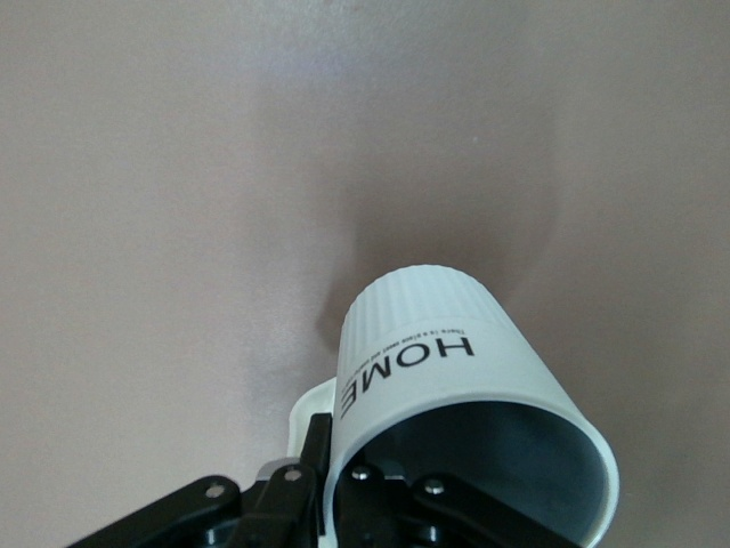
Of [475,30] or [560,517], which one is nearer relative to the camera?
[560,517]

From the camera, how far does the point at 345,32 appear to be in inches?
7.33

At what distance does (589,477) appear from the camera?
5.14 inches

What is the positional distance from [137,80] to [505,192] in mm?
173

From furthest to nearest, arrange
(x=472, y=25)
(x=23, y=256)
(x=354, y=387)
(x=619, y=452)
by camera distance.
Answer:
(x=619, y=452)
(x=23, y=256)
(x=472, y=25)
(x=354, y=387)

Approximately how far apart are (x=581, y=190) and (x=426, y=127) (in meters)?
0.08

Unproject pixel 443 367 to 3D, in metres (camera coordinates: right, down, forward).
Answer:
(0.020, 0.024, 0.117)

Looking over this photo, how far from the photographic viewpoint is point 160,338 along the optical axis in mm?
231

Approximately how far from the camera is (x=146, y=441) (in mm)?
248

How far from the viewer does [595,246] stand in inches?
8.61

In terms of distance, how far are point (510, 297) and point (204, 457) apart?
0.19 m

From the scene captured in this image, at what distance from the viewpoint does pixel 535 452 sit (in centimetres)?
15.3

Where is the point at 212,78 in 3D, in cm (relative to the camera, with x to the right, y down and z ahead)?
(-6.8, -8.6, 19.1)

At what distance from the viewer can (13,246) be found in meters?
0.21

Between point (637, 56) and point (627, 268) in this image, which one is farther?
point (627, 268)

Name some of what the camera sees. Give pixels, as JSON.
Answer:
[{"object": "handle", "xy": [301, 422]}]

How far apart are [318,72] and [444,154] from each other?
0.07 meters

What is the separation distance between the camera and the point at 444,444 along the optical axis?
18.2cm
